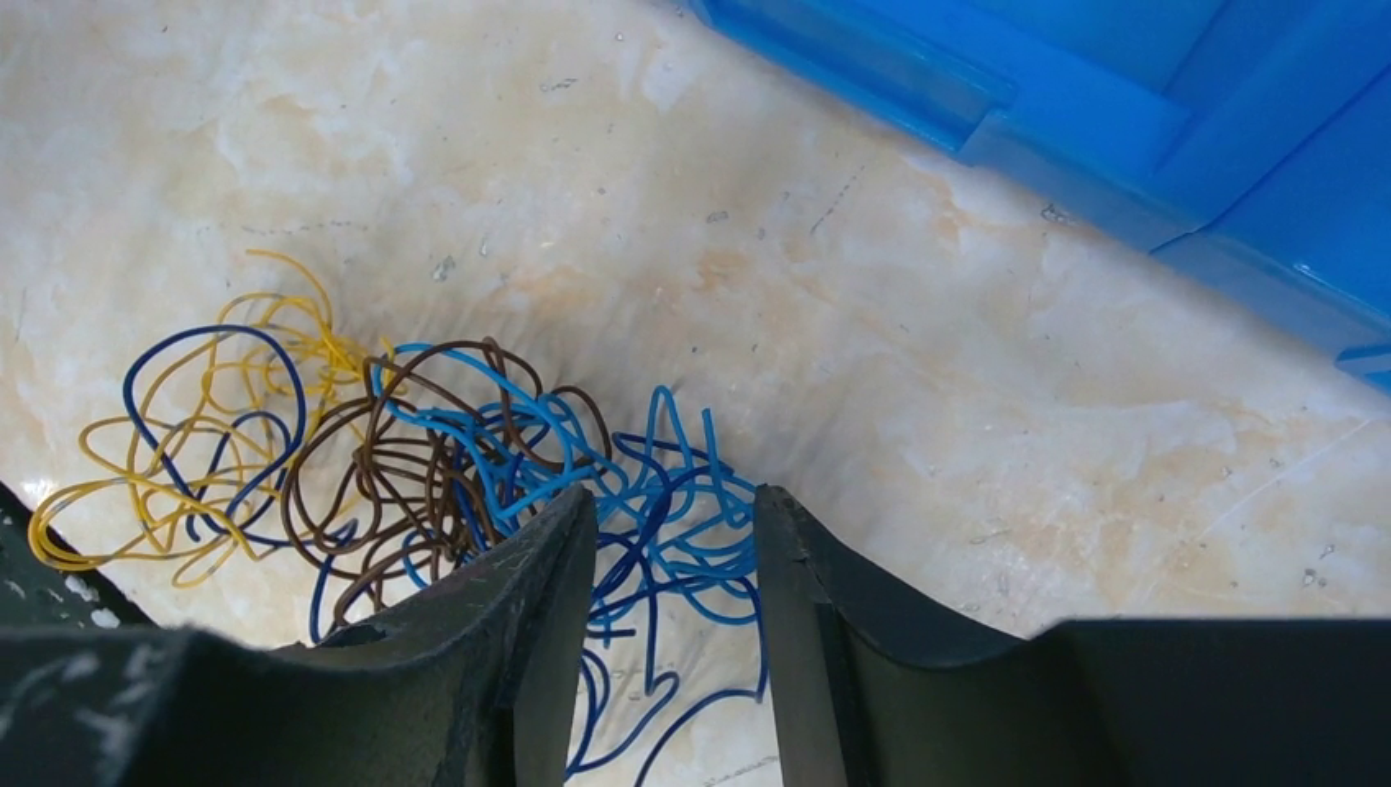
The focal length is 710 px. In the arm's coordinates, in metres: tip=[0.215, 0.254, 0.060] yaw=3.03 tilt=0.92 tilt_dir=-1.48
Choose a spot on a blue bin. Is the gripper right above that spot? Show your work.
Blue bin: at (1185, 113)
Where the gripper would land: (722, 478)
Offset right in the image ≈ 0.091 m
Offset up in the image ≈ 0.068 m
Image right, in the arm's axes = (cos(yaw), sin(yaw)) = (cos(3.03), sin(3.03)) = (-0.994, 0.111)
Image up, in the arm's axes = (-sin(yaw), cos(yaw)) = (-0.111, -0.994)
Move = offset right × image right + offset up × image up = 0.091 × (-0.994, 0.111) + 0.068 × (-0.111, -0.994) = (-0.098, -0.057) m
Goal = tip + move = (0.215, 0.254) + (-0.098, -0.057) = (0.117, 0.197) m
Length of the move = √((-0.098)² + (-0.057)²) = 0.113 m
Lined up (within 0.02 m)? 0.113 ≥ 0.02, so no
